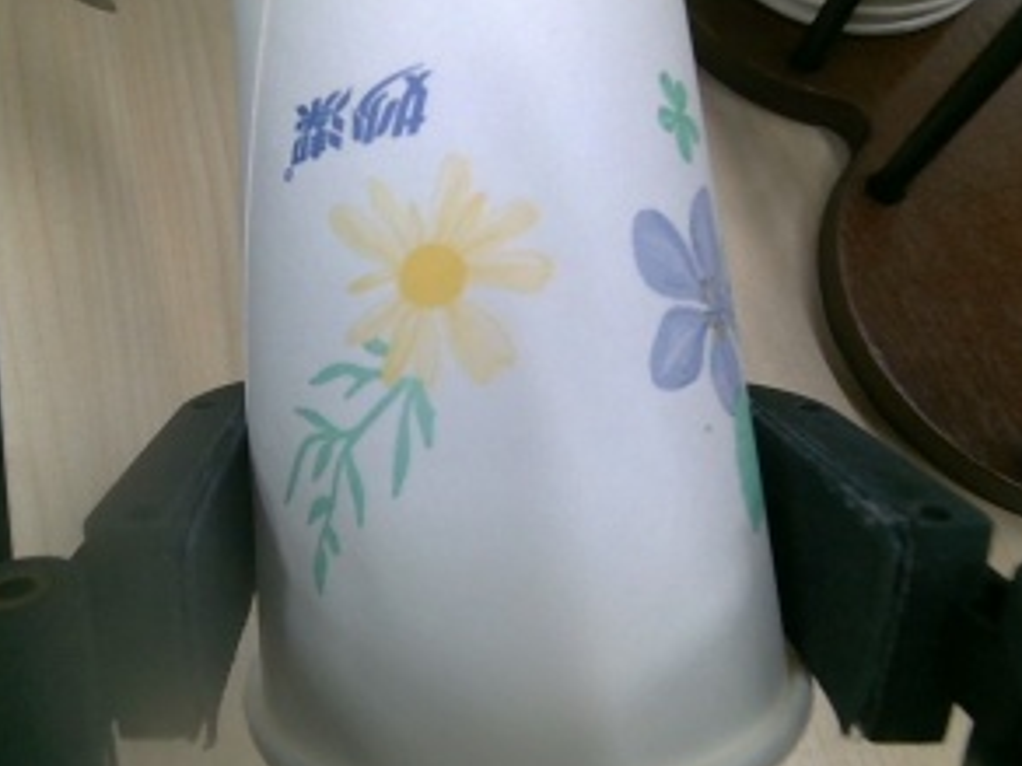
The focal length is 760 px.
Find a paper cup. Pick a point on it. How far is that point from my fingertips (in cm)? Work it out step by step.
Where the fingertips would meet: at (489, 431), depth ~ 11.2 cm
Paper cup: at (526, 648), depth ~ 5.5 cm
Forward = object depth - fingertip depth = 5.5 - 11.2 = -5.7 cm
Right of the fingertips ~ -0.2 cm
Down from the fingertips ~ 1.2 cm
Distance = sqrt(forward**2 + right**2 + down**2) = sqrt((-5.7)**2 + (-0.2)**2 + 1.2**2) = 5.8 cm
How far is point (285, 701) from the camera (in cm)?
6.5
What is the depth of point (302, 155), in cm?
6.5
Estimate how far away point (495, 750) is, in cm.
5.5
